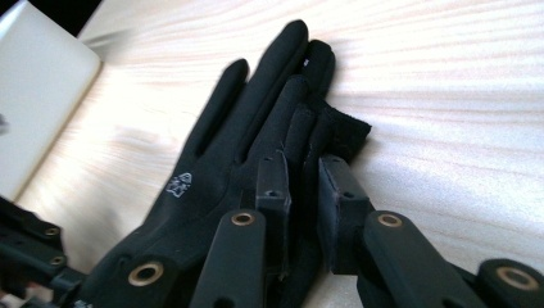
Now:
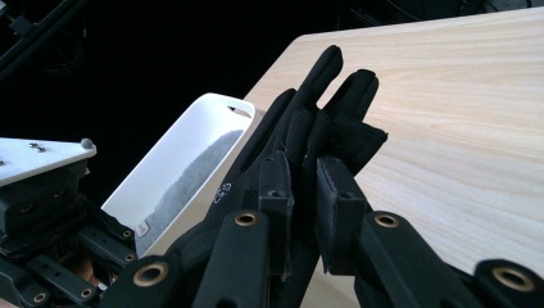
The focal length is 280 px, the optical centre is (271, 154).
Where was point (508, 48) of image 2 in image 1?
out of view
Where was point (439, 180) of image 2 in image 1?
[197, 22]
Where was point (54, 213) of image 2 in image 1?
out of view
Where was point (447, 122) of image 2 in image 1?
out of view
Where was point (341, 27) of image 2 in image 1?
out of view
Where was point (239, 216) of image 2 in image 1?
on the gripper
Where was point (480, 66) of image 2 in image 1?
out of view
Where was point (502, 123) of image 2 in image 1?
out of view
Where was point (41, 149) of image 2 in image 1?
out of view
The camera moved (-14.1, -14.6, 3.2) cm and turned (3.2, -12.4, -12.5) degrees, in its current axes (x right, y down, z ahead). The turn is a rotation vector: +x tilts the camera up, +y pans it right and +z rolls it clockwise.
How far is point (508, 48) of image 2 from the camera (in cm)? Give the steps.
Match in image 1: out of view, so can't triangulate
Estimated depth ≈ 30.0 cm
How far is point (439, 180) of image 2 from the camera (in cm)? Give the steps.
Match in image 1: (197, 22)
Lens distortion: small
With the camera's turn undone = (197, 22) rotated by (-3.2, 12.4, 12.5) degrees = (287, 37)
Disparity in x = 287 - 439 = -152 px
Pixels from centre = 287 - 271 = 16 px
Depth = (focal length × move right - pixels from centre × move ahead) / disparity = (280 × (-14.1) - 16 × 3.2) / (-152) = (-3948 - 51.2) / (-152) = -3999.2 / (-152) = 26.3 cm
